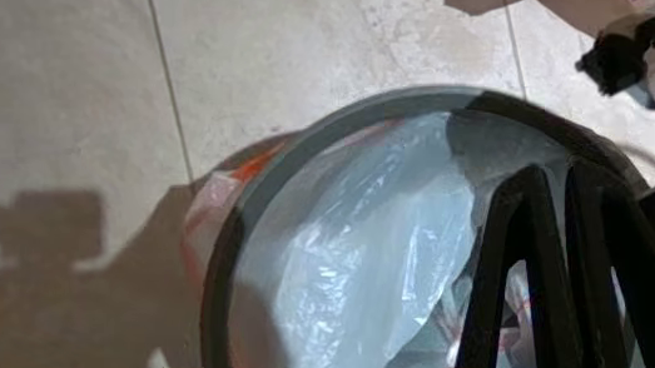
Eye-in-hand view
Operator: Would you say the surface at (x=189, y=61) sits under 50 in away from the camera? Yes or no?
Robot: yes
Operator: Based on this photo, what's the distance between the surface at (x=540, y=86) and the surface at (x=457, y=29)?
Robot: 3.7 in
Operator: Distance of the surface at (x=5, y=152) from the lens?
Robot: 28.5 in
